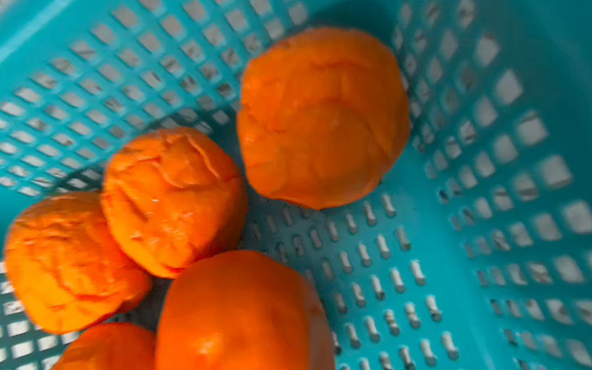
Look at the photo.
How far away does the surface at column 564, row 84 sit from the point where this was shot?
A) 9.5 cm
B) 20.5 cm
A
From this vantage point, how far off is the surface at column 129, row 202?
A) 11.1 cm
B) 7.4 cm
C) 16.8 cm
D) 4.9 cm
C
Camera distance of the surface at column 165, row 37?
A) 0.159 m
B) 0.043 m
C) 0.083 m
A
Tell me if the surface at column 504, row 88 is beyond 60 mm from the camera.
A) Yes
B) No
A
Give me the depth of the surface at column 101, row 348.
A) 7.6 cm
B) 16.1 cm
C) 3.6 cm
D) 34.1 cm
B
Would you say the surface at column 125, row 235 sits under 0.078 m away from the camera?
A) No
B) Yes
A
